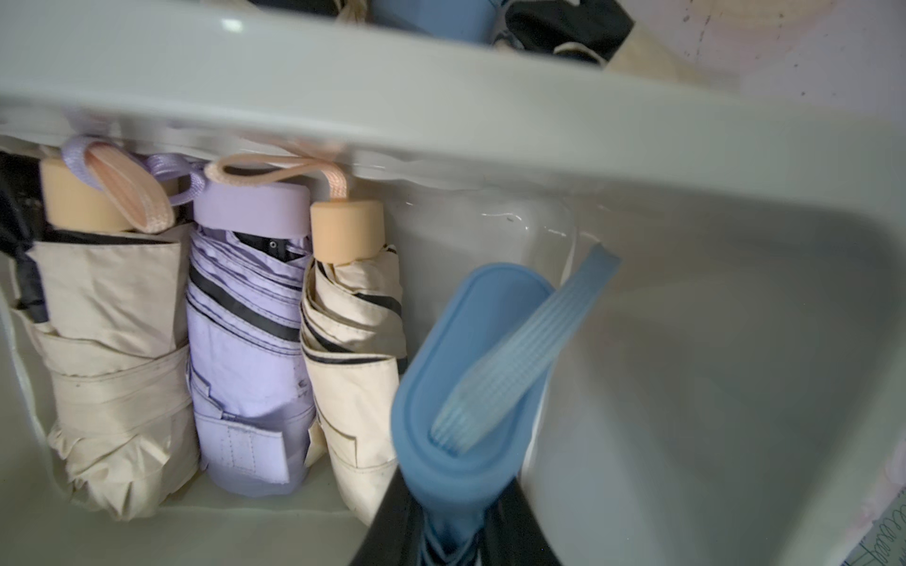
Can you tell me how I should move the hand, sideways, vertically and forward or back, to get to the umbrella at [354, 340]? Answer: 4.1 cm left, 0.5 cm up and 4.6 cm forward from the fingertips.
